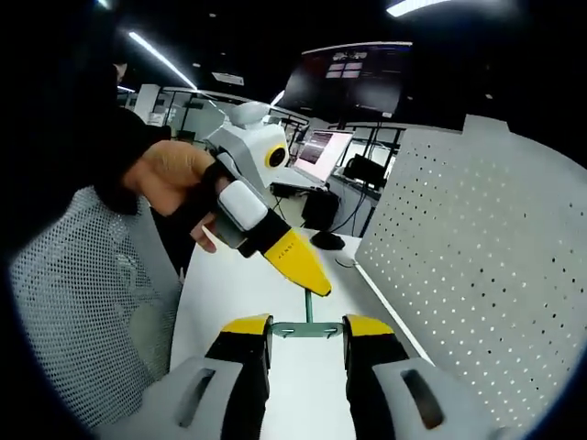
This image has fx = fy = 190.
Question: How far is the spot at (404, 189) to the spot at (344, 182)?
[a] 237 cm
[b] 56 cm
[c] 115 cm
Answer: [a] 237 cm

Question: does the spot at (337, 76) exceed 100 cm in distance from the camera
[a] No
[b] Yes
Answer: [a] No

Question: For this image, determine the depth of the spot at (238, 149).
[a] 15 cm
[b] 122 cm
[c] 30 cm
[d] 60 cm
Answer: [a] 15 cm

